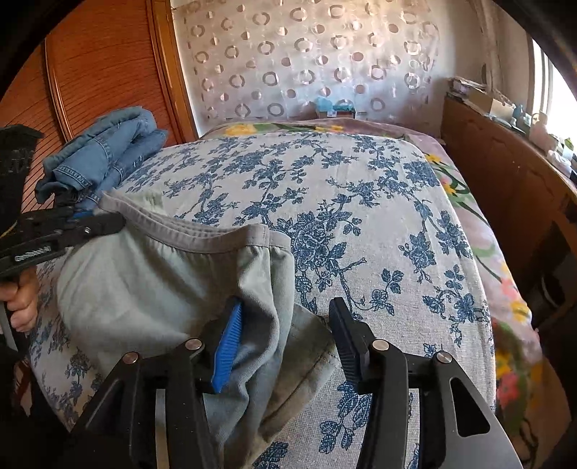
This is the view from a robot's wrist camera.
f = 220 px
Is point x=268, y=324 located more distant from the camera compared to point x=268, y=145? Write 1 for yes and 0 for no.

0

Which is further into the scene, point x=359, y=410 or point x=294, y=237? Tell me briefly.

Point x=294, y=237, by depth.

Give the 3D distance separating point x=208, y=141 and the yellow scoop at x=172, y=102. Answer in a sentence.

I can't answer that: there isn't a yellow scoop in the photo.

